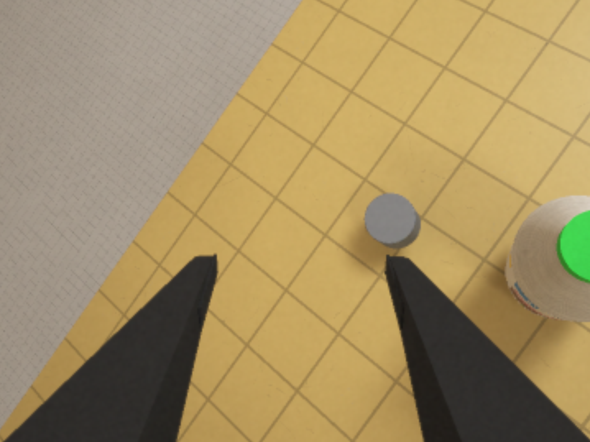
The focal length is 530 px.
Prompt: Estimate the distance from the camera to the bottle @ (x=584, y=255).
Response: About 213 mm

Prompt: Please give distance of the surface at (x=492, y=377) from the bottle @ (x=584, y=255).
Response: About 143 mm

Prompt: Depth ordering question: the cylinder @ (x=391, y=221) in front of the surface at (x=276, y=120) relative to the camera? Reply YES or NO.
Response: YES

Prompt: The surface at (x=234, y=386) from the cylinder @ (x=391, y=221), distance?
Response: About 187 mm

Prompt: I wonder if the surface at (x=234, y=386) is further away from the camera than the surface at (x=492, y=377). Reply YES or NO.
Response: YES

